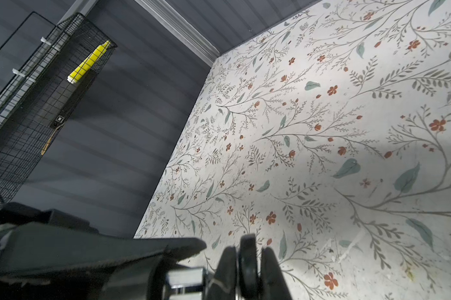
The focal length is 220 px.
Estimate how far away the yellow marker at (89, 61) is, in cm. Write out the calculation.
Physical span ≈ 11.8 cm
Opposite edges: (69, 82), (110, 41)
Apparent span = √((110 - 69)² + (82 - 41)²) = 58 px
Distance from the camera = focal length · physical span / apparent span = 220 · 11.8 / 58 = 44.8 cm
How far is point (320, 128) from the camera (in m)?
0.318
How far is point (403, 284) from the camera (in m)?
0.183
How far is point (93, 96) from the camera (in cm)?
59.5
